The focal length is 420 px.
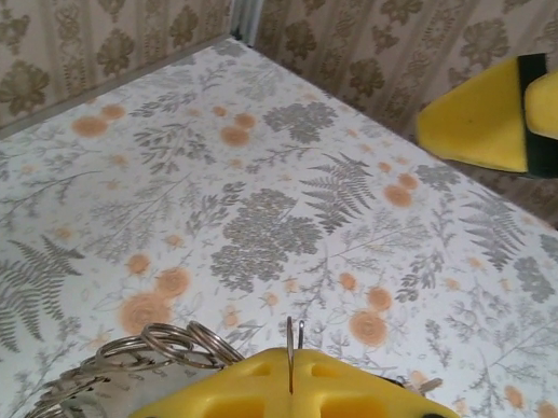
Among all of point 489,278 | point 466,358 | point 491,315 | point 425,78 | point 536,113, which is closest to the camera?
point 536,113

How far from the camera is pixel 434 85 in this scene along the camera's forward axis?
680mm

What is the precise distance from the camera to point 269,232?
18.95 inches

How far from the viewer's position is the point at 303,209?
0.519 m

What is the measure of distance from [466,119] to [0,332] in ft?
1.237

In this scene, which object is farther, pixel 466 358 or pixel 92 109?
pixel 92 109

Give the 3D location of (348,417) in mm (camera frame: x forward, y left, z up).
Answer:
(72, -12, -36)

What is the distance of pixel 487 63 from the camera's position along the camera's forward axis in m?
0.620

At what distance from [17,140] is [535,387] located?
628 millimetres

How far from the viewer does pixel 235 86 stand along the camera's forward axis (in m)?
0.657

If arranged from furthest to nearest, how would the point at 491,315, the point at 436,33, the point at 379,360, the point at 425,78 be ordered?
the point at 425,78, the point at 436,33, the point at 491,315, the point at 379,360

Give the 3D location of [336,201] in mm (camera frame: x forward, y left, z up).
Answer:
(541, -74, 9)

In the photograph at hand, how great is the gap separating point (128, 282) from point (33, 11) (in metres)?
0.322

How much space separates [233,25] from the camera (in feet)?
2.610

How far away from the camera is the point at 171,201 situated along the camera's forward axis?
0.475 meters

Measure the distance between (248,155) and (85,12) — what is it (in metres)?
0.266

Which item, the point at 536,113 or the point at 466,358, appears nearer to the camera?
the point at 536,113

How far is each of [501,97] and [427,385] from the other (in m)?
0.308

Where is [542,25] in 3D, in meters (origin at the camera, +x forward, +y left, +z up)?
(0.559, -0.353, 0.247)

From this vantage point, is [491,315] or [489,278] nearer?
[491,315]

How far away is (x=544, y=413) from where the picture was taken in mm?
414

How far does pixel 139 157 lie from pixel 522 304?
49.8 centimetres

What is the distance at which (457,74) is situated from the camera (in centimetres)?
65.2
